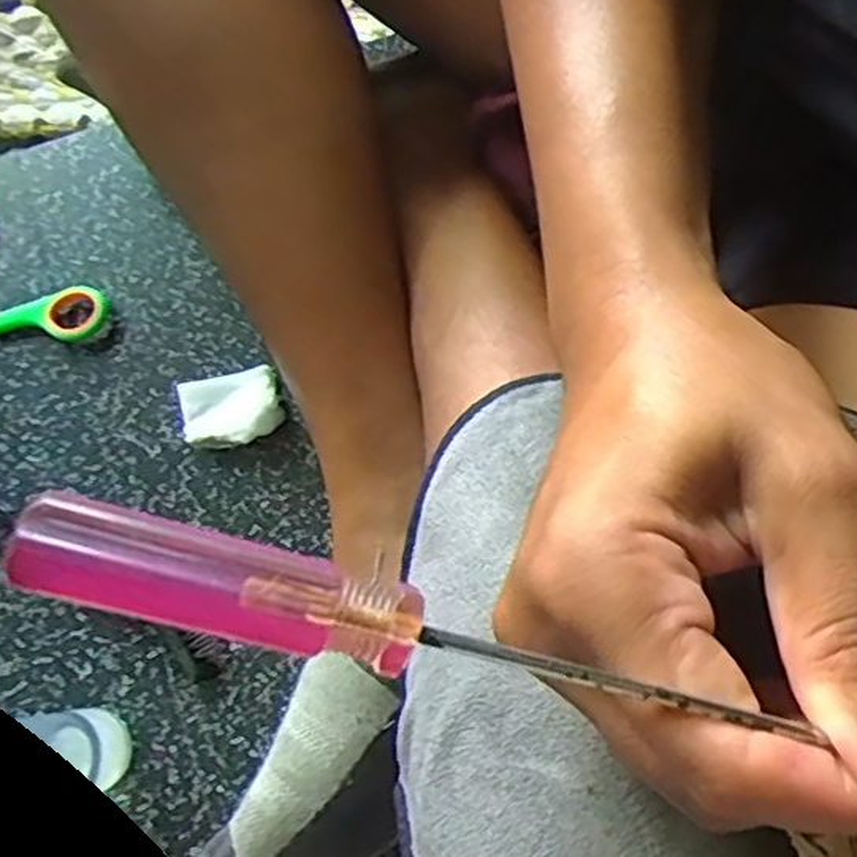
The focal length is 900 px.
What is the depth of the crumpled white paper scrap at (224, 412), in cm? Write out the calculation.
Opposite edges: (182, 420), (282, 398)
Physical size ≈ 5.7 cm
Size in the image = sqrt((282 - 182)^2 + (420 - 398)^2) = 102 px
Distance from the camera = focal length * physical size / size in the image = 900 * 5.7 / 102 = 50.3 cm
